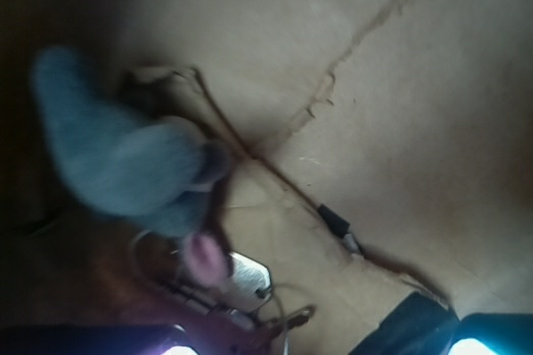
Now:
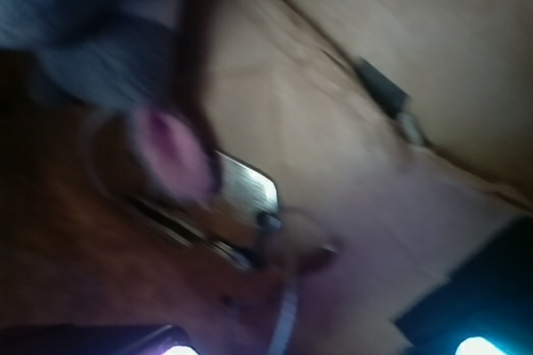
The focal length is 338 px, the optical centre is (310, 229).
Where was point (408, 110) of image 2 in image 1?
[350, 231]
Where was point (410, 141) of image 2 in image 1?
[350, 251]
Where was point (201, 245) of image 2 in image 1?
[215, 311]
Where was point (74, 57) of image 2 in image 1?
[155, 213]
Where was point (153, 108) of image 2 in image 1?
[196, 234]
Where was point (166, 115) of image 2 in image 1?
[202, 235]
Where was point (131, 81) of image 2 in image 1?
[187, 223]
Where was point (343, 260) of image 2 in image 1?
[315, 318]
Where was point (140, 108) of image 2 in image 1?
[189, 235]
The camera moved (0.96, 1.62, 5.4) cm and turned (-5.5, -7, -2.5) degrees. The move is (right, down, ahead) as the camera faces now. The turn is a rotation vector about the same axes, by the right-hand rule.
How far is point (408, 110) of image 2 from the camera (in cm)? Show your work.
In image 1: (350, 231)
Lens distortion: small
With the camera's turn undone = (350, 231) rotated by (5.5, 7, 2.5) degrees = (394, 201)
Disparity in y = 201 − 110 = 91 px
Pixels from centre = 201 − 229 = -28 px
Depth = (focal length × move down − pixels from centre × move ahead) / disparity = (338 × 1.62 − (-28) × 5.4) / 91 = (547.56 − (-151.2)) / 91 = 698.76 / 91 = 7.7 cm
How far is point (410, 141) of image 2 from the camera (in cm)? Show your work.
In image 1: (350, 251)
Lens distortion: small
With the camera's turn undone = (350, 251) rotated by (5.5, 7, 2.5) degrees = (392, 221)
Disparity in y = 221 − 141 = 80 px
Pixels from centre = 221 − 229 = -8 px
Depth = (focal length × move down − pixels from centre × move ahead) / disparity = (338 × 1.62 − (-8) × 5.4) / 80 = (547.56 − (-43.2)) / 80 = 590.76 / 80 = 7.4 cm
